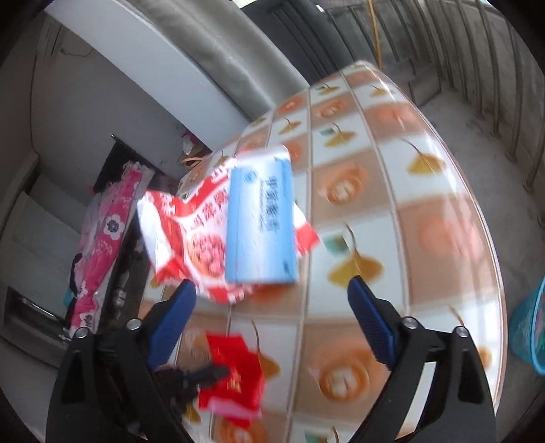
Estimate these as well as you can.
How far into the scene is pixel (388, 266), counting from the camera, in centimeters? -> The depth is 15.8 cm.
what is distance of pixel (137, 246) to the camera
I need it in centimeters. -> It's about 198.1 cm away.
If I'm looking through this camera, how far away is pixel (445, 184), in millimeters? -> It's 153 mm away.
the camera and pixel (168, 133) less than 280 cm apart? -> Yes.
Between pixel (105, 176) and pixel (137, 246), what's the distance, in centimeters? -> Close to 124.1 cm.
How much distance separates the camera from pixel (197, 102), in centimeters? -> I'd estimate 82.1 cm.
